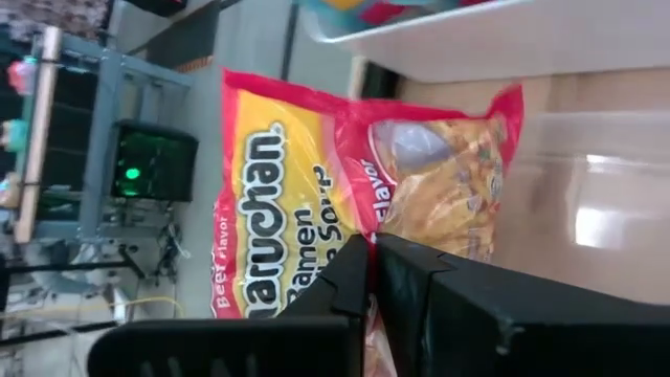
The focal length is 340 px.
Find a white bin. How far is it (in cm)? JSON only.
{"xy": [504, 38], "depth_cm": 13.1}
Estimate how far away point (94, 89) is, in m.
1.784
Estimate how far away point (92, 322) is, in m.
2.118
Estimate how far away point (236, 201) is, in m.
0.114
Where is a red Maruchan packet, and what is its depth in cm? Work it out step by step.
Pixel: (342, 167)
Edges: (219, 194), (497, 209)
Apparent size = sqrt((497 - 219)^2 + (209 - 194)^2) = 278 px
Real size ≈ 9.7 cm
Depth = focal length * real size / apparent size = 340 * 9.7 / 278 = 11.9 cm
